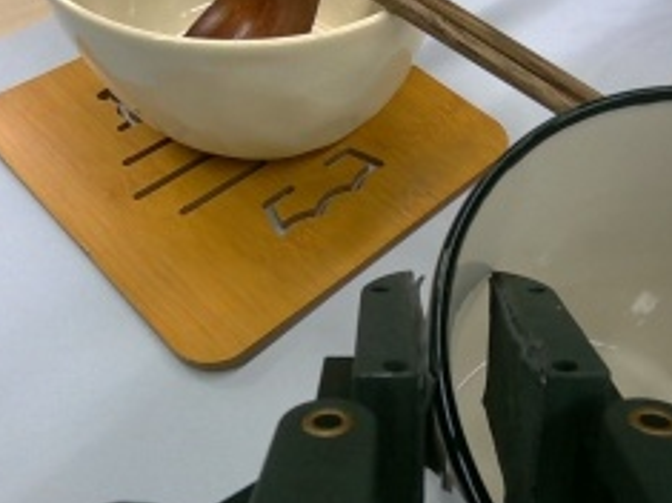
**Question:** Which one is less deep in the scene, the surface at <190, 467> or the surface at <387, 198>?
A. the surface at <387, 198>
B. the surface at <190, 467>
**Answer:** B. the surface at <190, 467>

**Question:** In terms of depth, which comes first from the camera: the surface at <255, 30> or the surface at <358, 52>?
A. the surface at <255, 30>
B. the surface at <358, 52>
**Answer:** B. the surface at <358, 52>

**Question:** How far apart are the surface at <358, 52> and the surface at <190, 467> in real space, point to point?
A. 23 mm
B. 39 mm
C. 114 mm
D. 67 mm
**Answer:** C. 114 mm

